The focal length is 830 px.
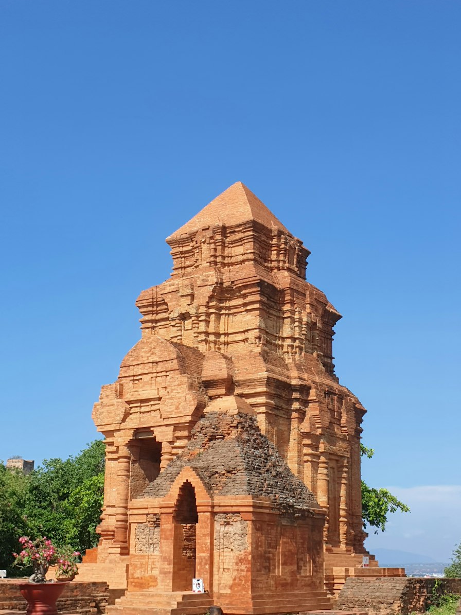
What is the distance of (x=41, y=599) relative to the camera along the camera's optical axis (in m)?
16.2

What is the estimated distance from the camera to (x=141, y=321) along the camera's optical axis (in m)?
29.7

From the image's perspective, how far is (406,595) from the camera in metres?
21.4

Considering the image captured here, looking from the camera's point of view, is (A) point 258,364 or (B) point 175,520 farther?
(A) point 258,364

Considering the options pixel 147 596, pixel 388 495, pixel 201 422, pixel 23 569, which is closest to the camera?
pixel 147 596

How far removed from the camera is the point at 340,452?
27.1m

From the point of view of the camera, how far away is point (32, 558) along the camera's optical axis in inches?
666

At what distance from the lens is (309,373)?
27.1 m

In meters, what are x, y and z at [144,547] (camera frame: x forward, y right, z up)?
(21.20, -2.21, -6.17)

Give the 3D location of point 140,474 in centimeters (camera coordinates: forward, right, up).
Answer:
(2604, -283, -526)

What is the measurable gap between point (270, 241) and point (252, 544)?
1290 cm

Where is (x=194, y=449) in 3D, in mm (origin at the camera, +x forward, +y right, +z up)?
(22646, -995, -3895)

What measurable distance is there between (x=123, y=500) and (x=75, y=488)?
1382 cm

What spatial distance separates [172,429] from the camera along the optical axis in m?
24.3

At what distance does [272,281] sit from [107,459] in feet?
26.2

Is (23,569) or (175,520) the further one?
(23,569)

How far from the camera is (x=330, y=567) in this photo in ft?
78.2

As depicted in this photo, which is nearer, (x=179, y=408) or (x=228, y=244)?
(x=179, y=408)

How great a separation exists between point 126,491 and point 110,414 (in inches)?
97.8

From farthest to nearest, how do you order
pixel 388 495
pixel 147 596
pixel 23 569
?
pixel 388 495 > pixel 23 569 > pixel 147 596

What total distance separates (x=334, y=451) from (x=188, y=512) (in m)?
7.11

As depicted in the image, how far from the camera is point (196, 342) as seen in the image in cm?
2716

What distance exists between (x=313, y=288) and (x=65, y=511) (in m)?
15.7
